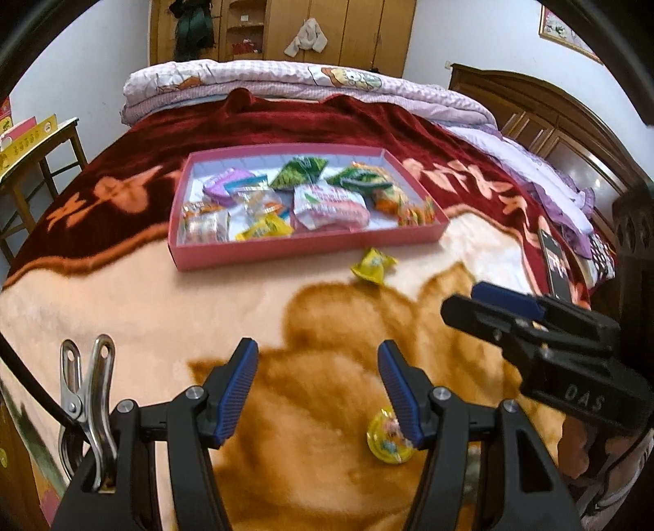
Taking depth into account, what's the distance between pixel [236, 144] and pixel [269, 336]? Round it.
About 35 centimeters.

Where along the depth axis is pixel [405, 258], counting from the camera? Round it.
About 24 centimeters.

Report the depth value at pixel [269, 336]. Round it.
About 18 centimeters.

Tell me how far into the scene pixel [236, 144] sits, measured from the camera. Round it.
About 37 centimeters.

